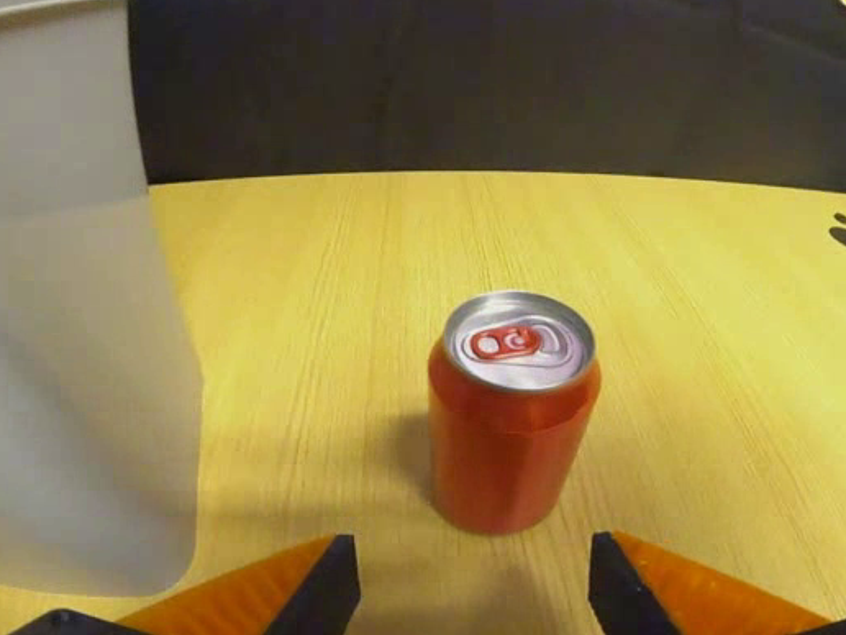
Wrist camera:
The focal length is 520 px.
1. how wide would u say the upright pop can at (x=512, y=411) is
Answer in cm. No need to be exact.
Around 6 cm.
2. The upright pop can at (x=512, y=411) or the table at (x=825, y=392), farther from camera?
The table.
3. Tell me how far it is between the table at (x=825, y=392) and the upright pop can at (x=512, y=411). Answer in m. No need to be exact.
Around 0.29 m.
